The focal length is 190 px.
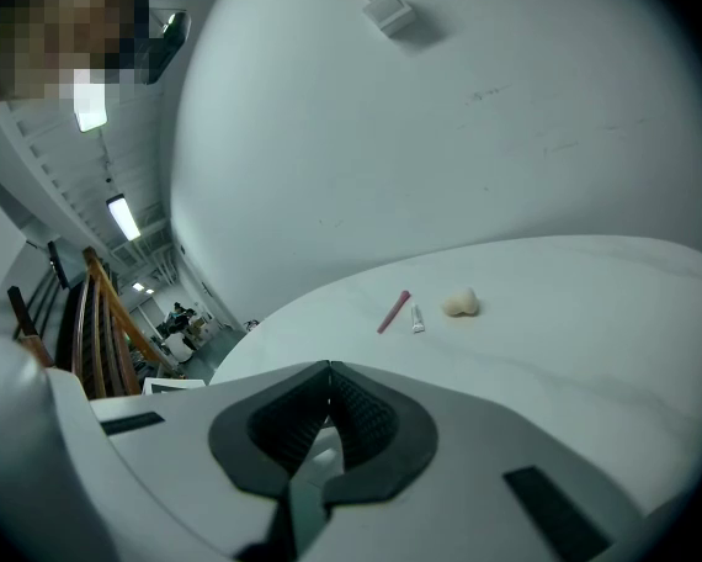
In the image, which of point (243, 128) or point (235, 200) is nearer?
point (243, 128)

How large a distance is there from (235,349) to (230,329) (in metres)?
3.79

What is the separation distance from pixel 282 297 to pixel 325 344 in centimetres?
88.1

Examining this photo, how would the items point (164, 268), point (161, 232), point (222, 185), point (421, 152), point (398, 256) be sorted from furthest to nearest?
point (164, 268) > point (161, 232) > point (222, 185) > point (398, 256) > point (421, 152)

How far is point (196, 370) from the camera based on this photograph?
9.071 feet

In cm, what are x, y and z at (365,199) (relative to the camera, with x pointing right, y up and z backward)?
(4.5, 24.4, -52.8)

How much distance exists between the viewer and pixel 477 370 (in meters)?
0.20

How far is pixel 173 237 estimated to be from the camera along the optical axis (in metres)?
2.58

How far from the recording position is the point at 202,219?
1.28 m

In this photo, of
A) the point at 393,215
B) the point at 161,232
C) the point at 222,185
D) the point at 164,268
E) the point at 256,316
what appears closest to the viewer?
the point at 393,215

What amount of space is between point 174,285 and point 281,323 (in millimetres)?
5621

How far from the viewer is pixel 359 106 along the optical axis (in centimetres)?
37.0

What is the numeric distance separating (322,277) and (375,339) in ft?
1.79

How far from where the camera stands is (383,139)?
1.317ft

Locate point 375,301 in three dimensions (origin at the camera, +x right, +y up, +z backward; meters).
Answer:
(0.059, -0.050, -0.453)

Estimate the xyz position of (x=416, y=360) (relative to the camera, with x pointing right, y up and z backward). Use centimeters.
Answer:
(9.8, -11.7, -26.0)

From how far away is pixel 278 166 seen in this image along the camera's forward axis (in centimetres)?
60.4

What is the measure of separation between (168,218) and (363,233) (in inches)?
143.21

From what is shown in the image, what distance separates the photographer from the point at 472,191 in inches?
14.78

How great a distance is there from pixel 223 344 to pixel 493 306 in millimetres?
4219

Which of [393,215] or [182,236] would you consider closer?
[393,215]

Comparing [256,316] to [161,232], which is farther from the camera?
[161,232]

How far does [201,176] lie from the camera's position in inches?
36.85
